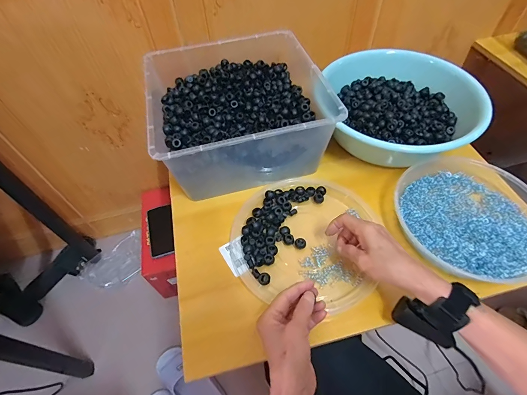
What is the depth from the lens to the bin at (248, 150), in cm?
56.6
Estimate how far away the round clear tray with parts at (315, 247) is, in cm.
48.7
